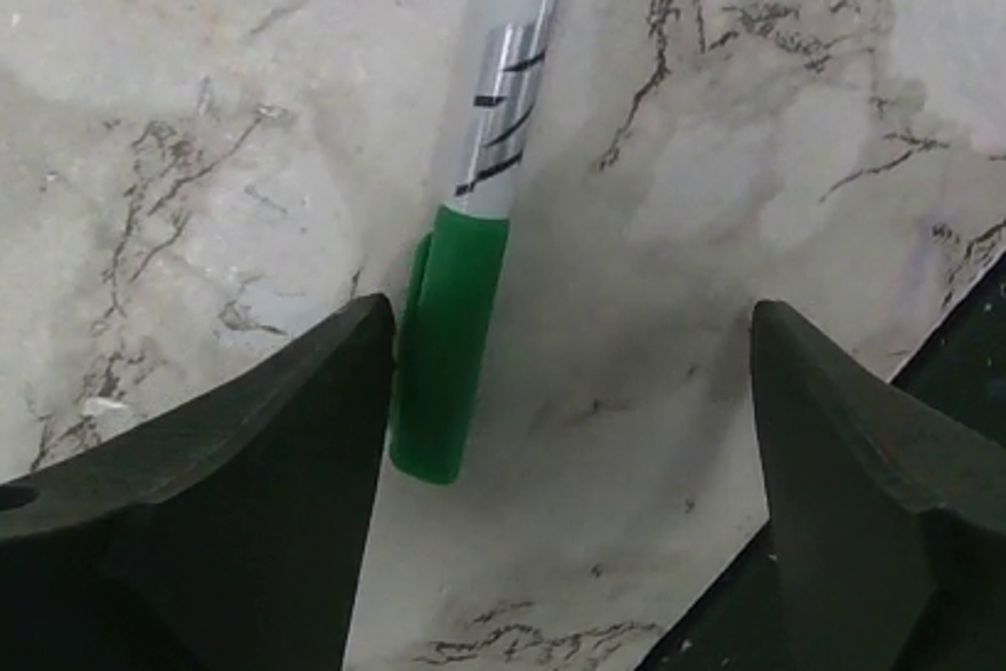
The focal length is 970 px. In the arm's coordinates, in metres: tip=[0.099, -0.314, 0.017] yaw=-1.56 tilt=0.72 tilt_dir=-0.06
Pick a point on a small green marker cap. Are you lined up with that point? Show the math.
Small green marker cap: pixel (454, 275)
Going straight down, the gripper lands at: (570, 311)
Offset right in the picture ≈ -0.017 m
Offset up in the picture ≈ 0.007 m
Picture right, in the arm's axes = (cos(yaw), sin(yaw)) = (cos(-1.56), sin(-1.56)) = (0.011, -1.000)
Picture up, in the arm's axes = (-sin(yaw), cos(yaw)) = (1.000, 0.011)
Move = offset right × picture right + offset up × picture up = -0.017 × (0.011, -1.000) + 0.007 × (1.000, 0.011) = (0.007, 0.017) m
New position = tip + move = (0.099, -0.314) + (0.007, 0.017) = (0.106, -0.297) m
Distance to move = √(0.007² + 0.017²) = 0.018 m
Lined up (within 0.02 m)? 0.018 < 0.02, so yes
